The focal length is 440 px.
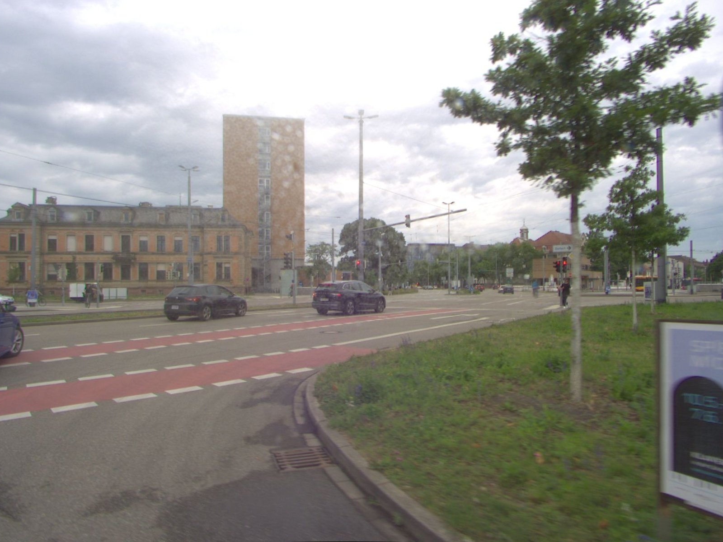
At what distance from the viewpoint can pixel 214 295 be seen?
58.0 feet

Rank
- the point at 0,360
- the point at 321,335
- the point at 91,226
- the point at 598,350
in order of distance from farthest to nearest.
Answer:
the point at 91,226, the point at 321,335, the point at 598,350, the point at 0,360

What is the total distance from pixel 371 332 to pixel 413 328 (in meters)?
2.14

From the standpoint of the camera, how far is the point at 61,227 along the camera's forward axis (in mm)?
65928

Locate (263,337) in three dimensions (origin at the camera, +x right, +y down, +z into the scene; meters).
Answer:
(-2.79, 1.82, 12.44)

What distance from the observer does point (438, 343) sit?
1062 cm

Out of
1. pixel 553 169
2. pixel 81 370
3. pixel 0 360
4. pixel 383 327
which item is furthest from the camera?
pixel 383 327

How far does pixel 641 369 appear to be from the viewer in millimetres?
7511

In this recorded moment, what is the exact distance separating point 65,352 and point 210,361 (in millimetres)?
3717

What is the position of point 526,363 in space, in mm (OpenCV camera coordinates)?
(2842, 1546, 7777)

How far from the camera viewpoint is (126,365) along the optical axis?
8087mm

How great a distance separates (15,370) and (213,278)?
211ft

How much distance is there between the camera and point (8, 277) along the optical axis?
2504 inches

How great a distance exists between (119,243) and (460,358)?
7191 cm

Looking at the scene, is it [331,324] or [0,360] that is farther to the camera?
[331,324]

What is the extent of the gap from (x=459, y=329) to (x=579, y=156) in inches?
412

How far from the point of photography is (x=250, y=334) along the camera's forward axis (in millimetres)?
13229

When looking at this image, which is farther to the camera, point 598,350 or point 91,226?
point 91,226

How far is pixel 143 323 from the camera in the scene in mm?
15961

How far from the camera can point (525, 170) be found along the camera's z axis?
21.2ft

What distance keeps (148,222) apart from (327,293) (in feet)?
191

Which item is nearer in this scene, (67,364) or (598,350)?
(67,364)

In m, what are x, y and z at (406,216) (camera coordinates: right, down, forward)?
(3.10, -3.69, 31.34)
